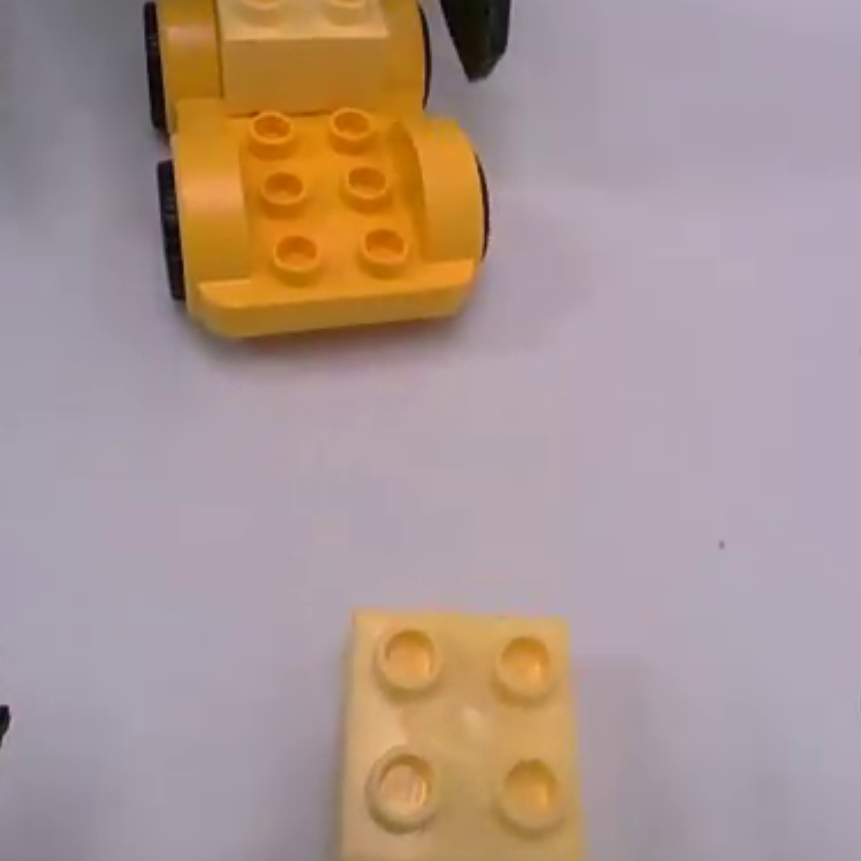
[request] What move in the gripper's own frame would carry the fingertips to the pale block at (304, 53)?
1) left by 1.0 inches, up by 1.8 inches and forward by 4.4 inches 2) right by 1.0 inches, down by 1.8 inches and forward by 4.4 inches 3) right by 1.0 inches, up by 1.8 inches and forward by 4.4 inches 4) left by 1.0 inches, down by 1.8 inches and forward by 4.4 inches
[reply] 1
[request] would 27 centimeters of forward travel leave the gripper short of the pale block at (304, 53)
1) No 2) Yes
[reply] 1
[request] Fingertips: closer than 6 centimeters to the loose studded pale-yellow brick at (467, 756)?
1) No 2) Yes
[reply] 2
